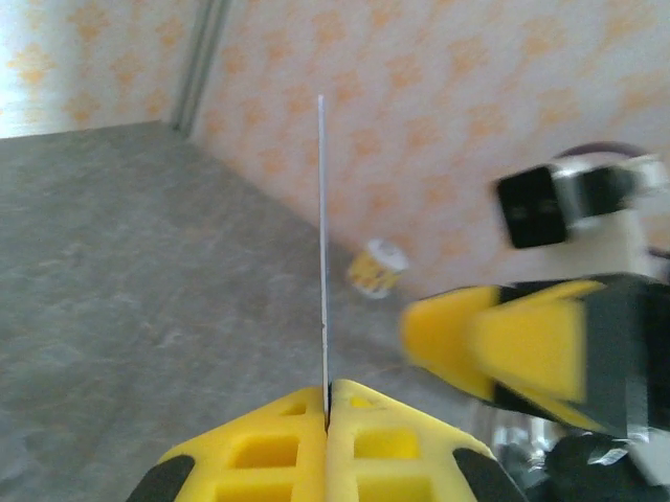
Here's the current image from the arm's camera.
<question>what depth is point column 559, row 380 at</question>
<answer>0.136 metres.</answer>
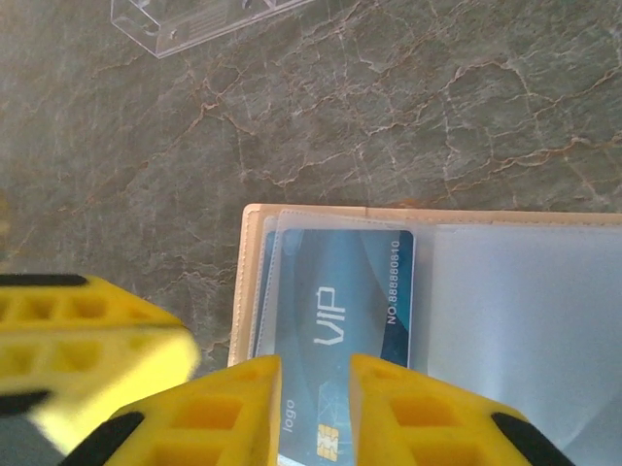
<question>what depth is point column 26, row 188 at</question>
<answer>0.337 metres.</answer>
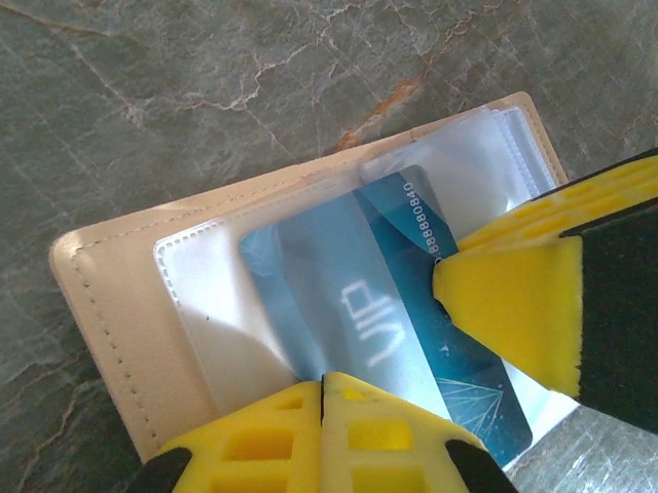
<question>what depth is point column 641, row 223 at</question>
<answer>0.071 metres.</answer>
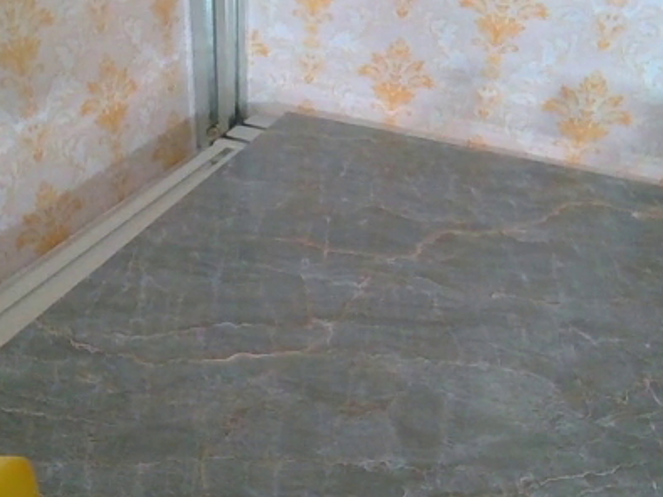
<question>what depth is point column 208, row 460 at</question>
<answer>0.239 metres.</answer>
